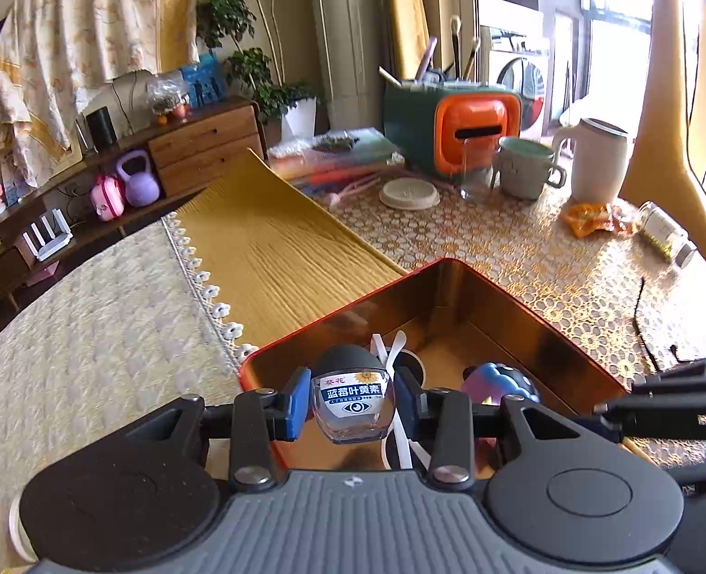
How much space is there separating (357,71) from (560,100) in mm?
1613

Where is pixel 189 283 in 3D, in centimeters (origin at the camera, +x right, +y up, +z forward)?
(-19.0, 0.5, 36.3)

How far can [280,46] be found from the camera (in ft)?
4.41

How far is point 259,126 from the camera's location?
140.7cm

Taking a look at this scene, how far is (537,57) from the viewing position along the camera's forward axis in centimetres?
148.2

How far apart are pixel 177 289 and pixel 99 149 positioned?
5.099 feet

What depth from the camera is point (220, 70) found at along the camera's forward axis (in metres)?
1.40

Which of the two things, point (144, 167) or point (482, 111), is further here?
point (144, 167)

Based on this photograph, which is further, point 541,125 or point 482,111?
point 541,125

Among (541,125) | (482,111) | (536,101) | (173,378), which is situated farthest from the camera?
(541,125)

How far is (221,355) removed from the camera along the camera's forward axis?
0.28m

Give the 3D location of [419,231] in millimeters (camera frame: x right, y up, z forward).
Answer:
(80, 67, 403)

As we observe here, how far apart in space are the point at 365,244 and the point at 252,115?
1.31m

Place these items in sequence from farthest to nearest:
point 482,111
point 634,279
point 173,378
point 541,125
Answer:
point 541,125
point 482,111
point 634,279
point 173,378

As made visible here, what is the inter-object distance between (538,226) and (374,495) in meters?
0.43

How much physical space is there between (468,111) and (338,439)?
1.498ft

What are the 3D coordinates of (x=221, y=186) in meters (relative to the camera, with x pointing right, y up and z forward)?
(-0.212, 0.163, 0.504)

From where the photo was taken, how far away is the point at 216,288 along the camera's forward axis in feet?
1.15

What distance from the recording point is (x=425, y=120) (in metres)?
0.43

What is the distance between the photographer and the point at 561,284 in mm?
313

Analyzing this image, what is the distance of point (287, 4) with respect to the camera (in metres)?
1.22

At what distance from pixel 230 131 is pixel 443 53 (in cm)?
104.7

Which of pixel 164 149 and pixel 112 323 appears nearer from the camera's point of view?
pixel 112 323
